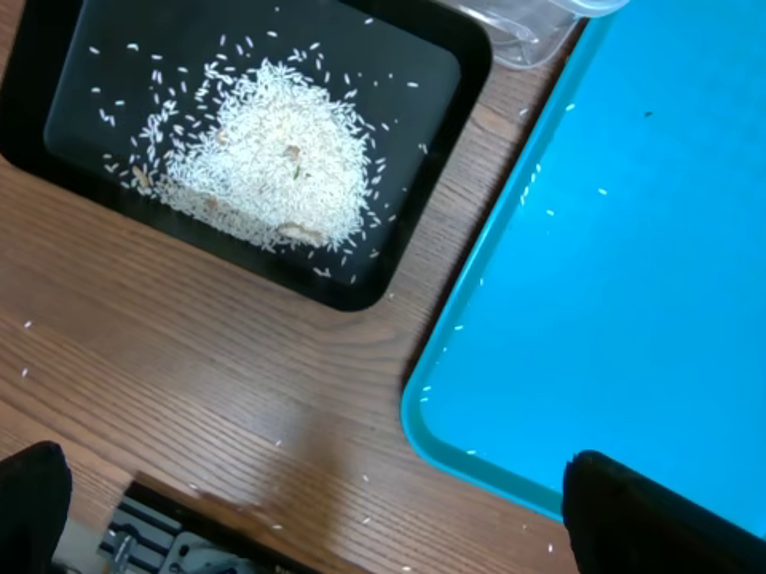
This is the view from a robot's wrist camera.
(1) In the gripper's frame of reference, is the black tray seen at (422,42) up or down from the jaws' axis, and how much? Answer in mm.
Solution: 69 up
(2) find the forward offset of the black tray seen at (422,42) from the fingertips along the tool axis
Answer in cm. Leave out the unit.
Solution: 29.0
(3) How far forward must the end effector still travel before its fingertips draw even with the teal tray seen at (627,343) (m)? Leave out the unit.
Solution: 0.230
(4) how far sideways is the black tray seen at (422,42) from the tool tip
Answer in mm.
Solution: 64 to the right
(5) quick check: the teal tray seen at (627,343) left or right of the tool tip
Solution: right
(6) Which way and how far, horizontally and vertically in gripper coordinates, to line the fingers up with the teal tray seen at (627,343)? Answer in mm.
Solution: 211 to the right; 117 down
